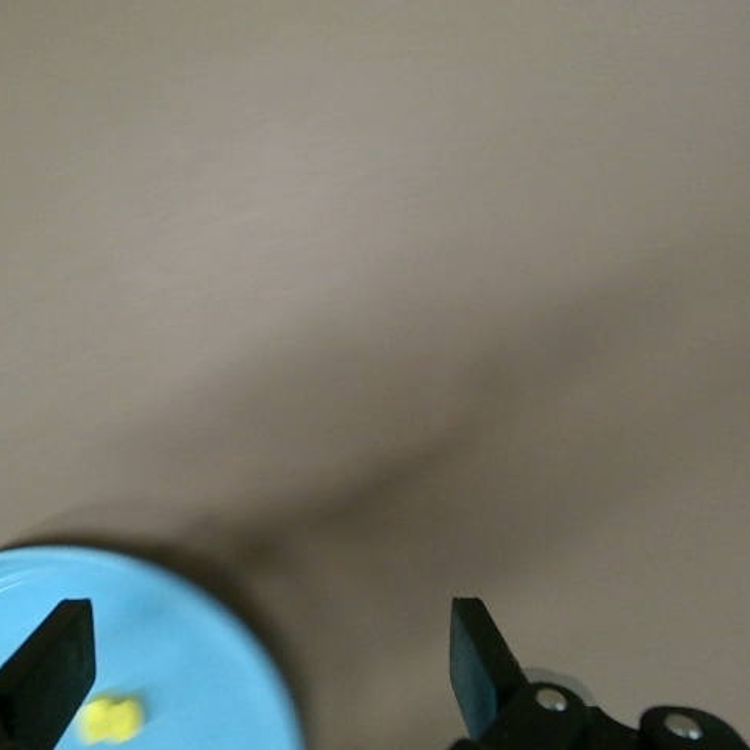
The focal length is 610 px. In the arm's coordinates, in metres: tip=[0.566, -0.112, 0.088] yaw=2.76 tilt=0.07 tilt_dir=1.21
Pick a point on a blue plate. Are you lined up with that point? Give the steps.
Blue plate: at (174, 649)
Where the gripper would land: (288, 491)
Gap right in the picture ≈ -0.051 m
Gap up in the picture ≈ -0.067 m
Picture right, in the arm's axes = (cos(yaw), sin(yaw)) = (cos(2.76), sin(2.76)) = (-0.928, 0.372)
Picture up, in the arm's axes = (-sin(yaw), cos(yaw)) = (-0.372, -0.928)
Move = gap right · picture right + gap up · picture up = -0.051 · (-0.928, 0.372) + (-0.067) · (-0.372, -0.928) = (0.072, 0.043) m
Goal = tip + move = (0.566, -0.112) + (0.072, 0.043) = (0.638, -0.069) m
Length of the move = √(0.072² + 0.043²) = 0.084 m
Lined up (within 0.02 m)? 0.084 ≥ 0.02, so no
